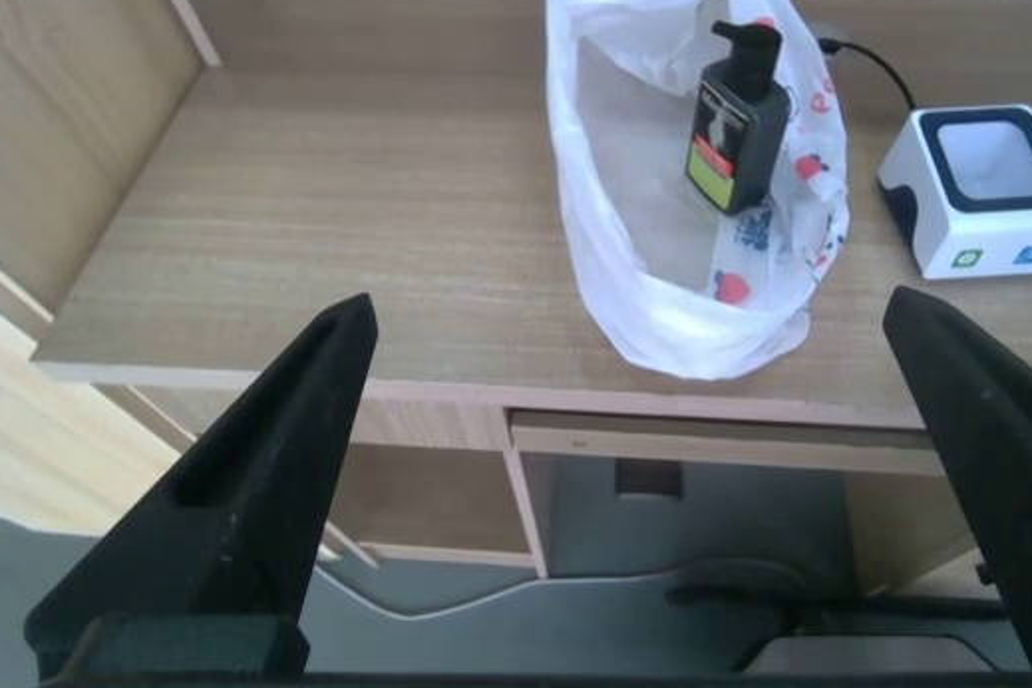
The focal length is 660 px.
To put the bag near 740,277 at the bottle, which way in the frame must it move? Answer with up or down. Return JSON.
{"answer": "up"}
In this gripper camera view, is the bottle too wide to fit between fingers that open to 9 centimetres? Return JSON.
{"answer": false}
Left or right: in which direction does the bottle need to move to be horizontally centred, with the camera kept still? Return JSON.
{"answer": "left"}
